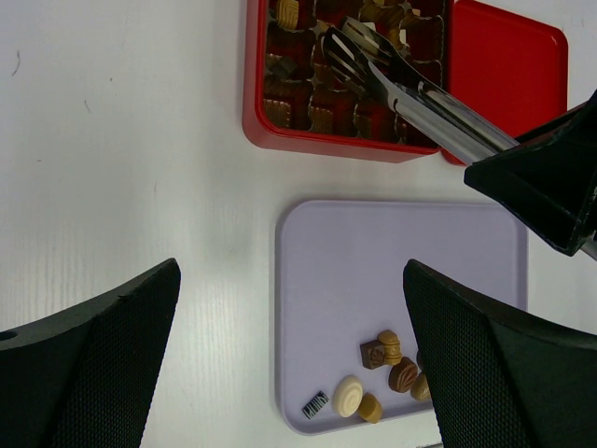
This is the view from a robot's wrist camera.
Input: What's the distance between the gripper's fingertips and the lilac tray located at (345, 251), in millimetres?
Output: 219 millimetres from the fingertips.
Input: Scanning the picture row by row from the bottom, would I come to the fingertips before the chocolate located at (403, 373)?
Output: No.
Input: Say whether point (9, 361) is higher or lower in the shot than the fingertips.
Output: In the shot, point (9, 361) appears lower than the fingertips.
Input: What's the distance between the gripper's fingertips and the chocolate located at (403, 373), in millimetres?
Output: 279 millimetres from the fingertips.
